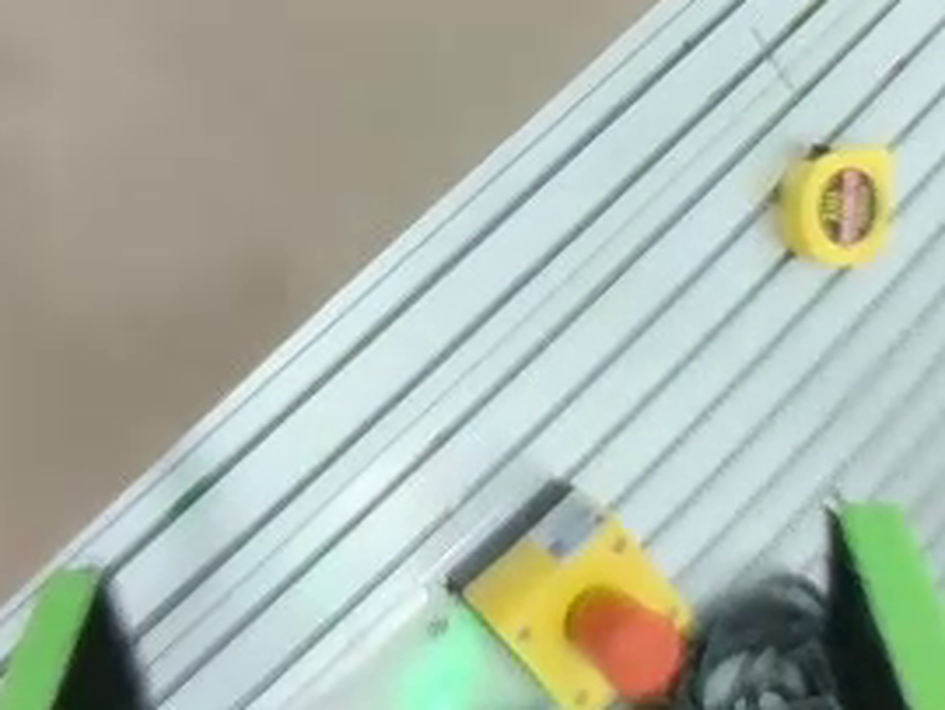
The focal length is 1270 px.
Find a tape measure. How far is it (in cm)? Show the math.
Position in the image: (831, 190)
Opposite edges: (834, 148), (834, 264)
Apparent size = 264 - 148 = 116 px
Actual size: about 5.7 cm
Distance from the camera = focal length * actual size / apparent size = 1270 * 5.7 / 116 = 62.4 cm
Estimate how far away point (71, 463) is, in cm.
36.6
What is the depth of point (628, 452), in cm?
60.8
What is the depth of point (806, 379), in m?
0.65
